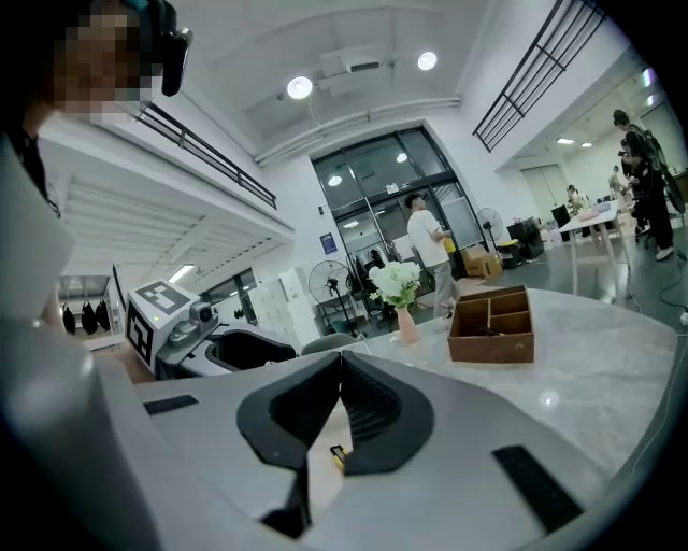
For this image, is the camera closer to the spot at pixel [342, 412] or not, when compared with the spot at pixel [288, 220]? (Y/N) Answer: Y
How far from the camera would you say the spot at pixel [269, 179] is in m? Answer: 3.86
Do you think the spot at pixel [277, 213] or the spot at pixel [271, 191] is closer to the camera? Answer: spot at pixel [277, 213]
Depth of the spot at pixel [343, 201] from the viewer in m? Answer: 3.96
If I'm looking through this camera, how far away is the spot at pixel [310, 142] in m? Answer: 3.48
